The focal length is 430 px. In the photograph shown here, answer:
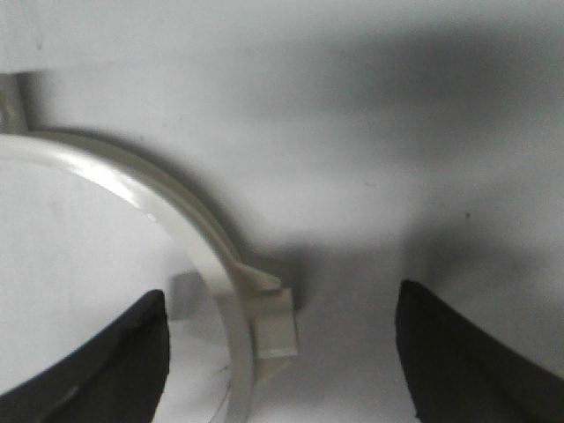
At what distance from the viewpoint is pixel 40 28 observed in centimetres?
12.0

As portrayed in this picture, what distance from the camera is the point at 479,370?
0.241 feet

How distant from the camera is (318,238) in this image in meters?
0.131

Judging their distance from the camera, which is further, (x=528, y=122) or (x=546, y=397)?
(x=528, y=122)

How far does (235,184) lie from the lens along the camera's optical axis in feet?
0.418

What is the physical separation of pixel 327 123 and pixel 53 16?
0.265ft

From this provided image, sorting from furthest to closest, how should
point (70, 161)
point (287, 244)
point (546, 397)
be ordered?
point (287, 244) → point (70, 161) → point (546, 397)

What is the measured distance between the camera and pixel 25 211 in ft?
0.425

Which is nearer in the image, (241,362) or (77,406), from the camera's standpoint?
(77,406)

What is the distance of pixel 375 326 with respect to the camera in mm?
136

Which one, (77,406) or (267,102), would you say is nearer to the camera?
(77,406)

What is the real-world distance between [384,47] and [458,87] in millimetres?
24

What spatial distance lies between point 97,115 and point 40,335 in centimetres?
7.1

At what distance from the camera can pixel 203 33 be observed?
0.397ft

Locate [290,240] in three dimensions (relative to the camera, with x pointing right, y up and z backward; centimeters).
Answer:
(0.3, -1.2, -13.1)

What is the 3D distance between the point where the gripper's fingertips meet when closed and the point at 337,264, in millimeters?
25

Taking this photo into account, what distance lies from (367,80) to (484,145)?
1.54 inches

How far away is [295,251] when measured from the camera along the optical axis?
0.131 metres

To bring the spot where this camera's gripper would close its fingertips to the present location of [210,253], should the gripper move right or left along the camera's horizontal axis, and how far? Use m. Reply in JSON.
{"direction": "left", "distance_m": 0.021}

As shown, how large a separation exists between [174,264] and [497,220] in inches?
3.84

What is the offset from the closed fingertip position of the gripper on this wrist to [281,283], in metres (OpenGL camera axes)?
(-0.002, 0.007, -0.016)

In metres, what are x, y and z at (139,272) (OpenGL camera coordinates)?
(-0.042, -0.022, -0.133)

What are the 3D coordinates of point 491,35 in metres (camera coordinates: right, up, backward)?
(0.059, 0.046, -0.122)

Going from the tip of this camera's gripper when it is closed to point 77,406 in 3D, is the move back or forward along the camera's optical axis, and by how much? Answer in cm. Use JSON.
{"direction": "back", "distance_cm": 5.0}

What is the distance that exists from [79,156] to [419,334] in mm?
91

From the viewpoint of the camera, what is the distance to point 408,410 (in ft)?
0.461

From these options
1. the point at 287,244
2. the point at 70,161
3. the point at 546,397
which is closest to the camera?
the point at 546,397
